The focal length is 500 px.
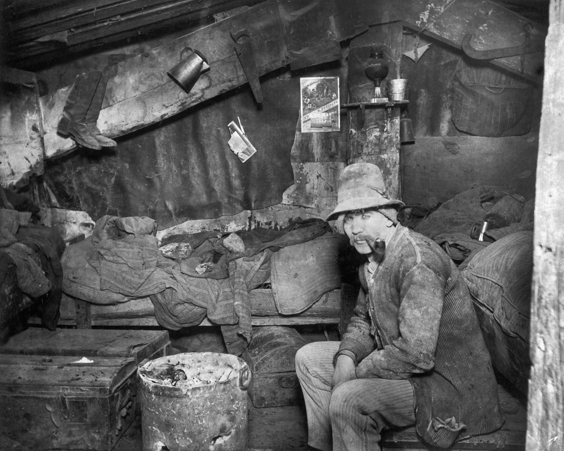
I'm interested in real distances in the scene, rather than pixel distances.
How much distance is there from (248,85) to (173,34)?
1004 millimetres

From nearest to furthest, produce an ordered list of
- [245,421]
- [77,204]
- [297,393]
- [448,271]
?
[448,271]
[245,421]
[297,393]
[77,204]

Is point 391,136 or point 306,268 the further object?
point 391,136

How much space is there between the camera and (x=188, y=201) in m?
5.82

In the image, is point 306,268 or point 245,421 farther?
point 306,268

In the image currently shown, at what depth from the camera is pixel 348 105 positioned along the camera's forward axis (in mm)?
5332

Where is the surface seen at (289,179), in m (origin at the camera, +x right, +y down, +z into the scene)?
(0.09, -0.53, 5.82)

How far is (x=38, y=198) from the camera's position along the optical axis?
5.64 meters

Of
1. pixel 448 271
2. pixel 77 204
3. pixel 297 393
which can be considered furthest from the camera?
pixel 77 204

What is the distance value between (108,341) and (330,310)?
1858 mm

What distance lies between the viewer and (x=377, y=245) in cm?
255

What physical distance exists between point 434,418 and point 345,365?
502 millimetres

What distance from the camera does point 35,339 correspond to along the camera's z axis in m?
3.93

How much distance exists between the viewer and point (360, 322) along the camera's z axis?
9.60ft

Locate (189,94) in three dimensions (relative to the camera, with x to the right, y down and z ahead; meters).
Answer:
(-0.95, -1.33, 5.09)

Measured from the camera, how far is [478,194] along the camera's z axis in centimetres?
525

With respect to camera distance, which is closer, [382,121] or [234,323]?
[234,323]

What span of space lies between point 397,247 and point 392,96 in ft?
10.4

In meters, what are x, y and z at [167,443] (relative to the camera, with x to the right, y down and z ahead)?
(-0.63, 1.20, 2.75)

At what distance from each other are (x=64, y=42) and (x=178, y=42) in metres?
1.09

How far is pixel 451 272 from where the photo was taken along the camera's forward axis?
2.48m

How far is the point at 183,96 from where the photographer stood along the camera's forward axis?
509 centimetres

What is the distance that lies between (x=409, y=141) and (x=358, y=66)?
3.37 ft
